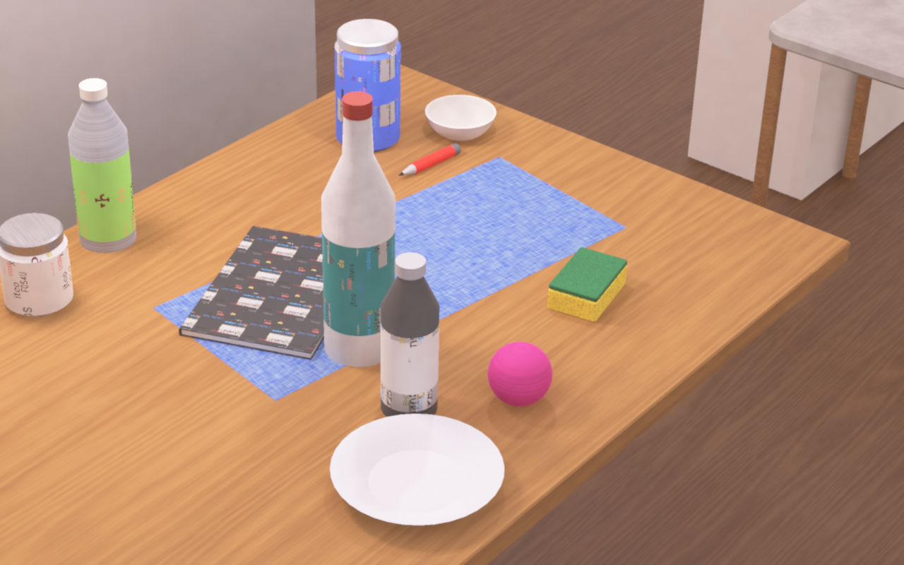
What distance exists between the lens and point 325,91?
3.886m

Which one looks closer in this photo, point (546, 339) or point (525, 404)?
point (525, 404)

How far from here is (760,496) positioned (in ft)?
9.193

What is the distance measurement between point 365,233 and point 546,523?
3.333 ft

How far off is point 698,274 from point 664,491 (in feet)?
2.581

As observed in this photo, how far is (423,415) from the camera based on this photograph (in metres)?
1.829

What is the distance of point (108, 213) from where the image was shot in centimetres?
207.8

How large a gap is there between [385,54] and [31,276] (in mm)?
544

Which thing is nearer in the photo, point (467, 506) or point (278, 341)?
point (467, 506)

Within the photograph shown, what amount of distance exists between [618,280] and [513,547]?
0.765 m

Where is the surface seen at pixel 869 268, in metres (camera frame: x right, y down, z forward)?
(0.771, -0.027, 3.350)

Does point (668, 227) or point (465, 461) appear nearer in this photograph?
point (465, 461)

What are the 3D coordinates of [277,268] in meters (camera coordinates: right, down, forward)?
(-0.198, -0.016, 2.069)

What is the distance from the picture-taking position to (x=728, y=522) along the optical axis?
2750 mm

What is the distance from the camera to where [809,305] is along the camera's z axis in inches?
127.69

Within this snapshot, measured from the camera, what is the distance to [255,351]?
76.77 inches

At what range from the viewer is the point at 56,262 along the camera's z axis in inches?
77.41
